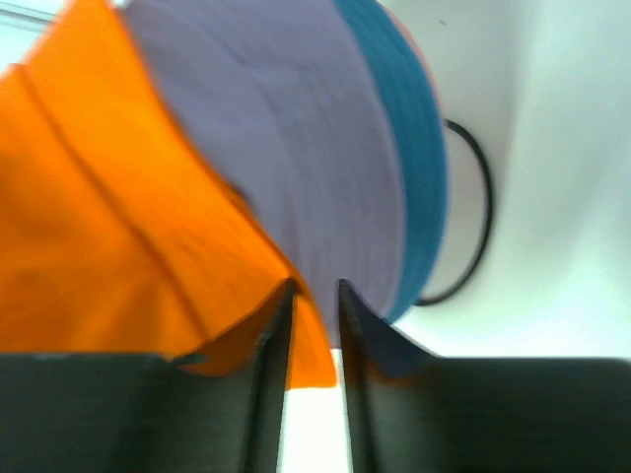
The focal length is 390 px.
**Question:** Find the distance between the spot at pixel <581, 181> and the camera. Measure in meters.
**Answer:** Maybe 0.195 m.

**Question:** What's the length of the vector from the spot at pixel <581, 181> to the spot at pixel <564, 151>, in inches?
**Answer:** They're about 0.8 in apart.

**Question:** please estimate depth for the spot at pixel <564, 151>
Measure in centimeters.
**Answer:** It's 20.4 cm away.

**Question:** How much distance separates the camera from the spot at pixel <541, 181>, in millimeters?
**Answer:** I'd estimate 215 mm.

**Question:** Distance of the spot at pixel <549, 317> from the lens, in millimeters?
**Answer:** Estimated at 208 mm.

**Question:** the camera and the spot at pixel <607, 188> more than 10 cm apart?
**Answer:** Yes.

